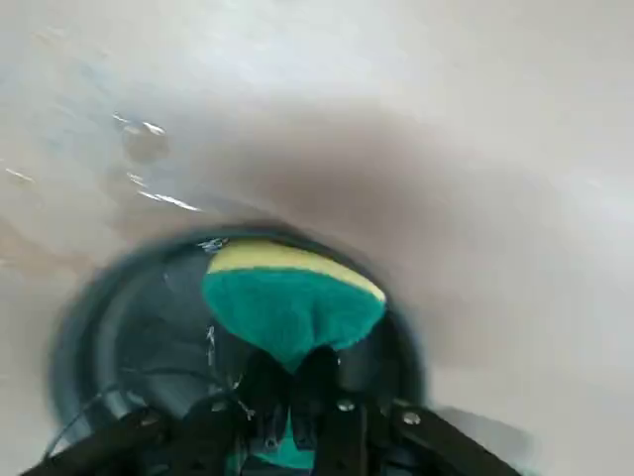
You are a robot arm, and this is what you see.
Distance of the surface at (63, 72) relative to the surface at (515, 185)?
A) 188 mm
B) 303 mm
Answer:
A)
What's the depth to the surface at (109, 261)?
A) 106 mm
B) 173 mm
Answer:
B)
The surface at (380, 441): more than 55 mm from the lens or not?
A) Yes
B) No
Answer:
A)
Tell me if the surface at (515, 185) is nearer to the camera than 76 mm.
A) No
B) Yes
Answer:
A)
